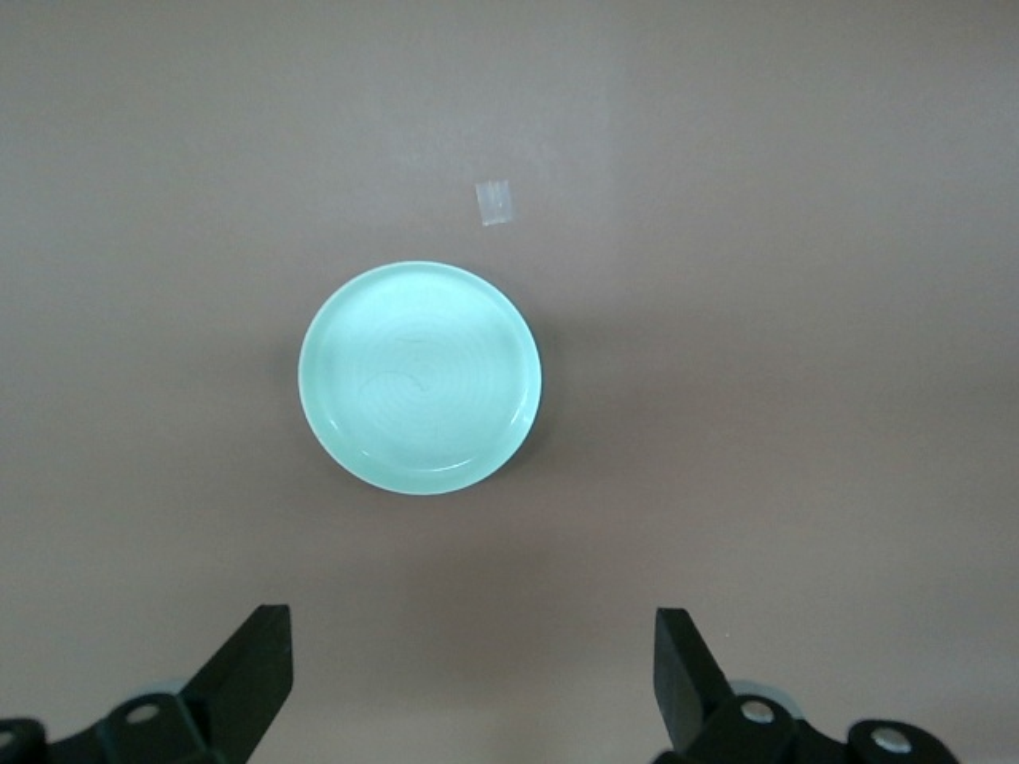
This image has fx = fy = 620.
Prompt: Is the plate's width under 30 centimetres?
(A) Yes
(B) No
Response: (A)

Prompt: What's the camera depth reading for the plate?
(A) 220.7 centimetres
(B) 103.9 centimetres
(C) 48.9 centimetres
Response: (C)

